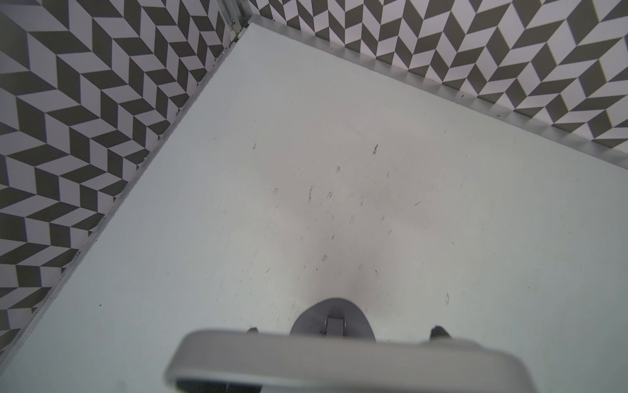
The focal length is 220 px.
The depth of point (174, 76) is 32 cm.
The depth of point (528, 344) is 21 cm.
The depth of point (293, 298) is 23 cm.
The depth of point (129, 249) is 24 cm.
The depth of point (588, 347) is 21 cm.
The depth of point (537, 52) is 23 cm.
